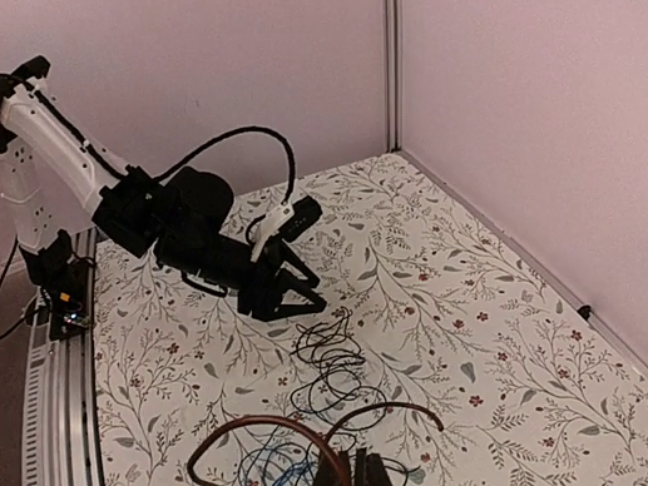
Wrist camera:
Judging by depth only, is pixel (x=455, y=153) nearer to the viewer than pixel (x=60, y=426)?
no

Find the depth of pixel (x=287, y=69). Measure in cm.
approximately 84.1 cm

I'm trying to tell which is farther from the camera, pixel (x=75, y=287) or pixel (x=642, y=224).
pixel (x=75, y=287)

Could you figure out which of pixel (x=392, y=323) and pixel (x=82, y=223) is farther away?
pixel (x=82, y=223)

